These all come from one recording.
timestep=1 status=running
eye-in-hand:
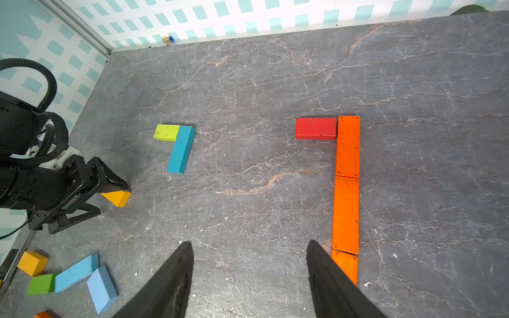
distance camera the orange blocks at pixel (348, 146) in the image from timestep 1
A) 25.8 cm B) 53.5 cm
A)
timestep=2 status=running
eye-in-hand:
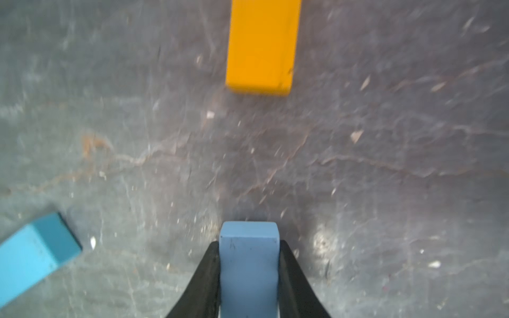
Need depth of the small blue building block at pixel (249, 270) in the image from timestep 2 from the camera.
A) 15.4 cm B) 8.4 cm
B)
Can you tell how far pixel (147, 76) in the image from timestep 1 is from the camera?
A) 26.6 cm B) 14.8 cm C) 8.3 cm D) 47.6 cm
D)
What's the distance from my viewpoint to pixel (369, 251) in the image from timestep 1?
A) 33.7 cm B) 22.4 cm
B)
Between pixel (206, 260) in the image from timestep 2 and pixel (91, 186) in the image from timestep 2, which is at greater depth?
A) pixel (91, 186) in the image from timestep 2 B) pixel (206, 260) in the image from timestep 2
A)
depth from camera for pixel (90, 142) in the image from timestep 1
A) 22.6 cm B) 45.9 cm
B)
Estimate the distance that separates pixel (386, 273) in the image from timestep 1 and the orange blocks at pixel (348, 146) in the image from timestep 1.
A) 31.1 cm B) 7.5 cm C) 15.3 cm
C)
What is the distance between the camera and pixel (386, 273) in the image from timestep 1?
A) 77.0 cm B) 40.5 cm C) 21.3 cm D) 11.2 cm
C)
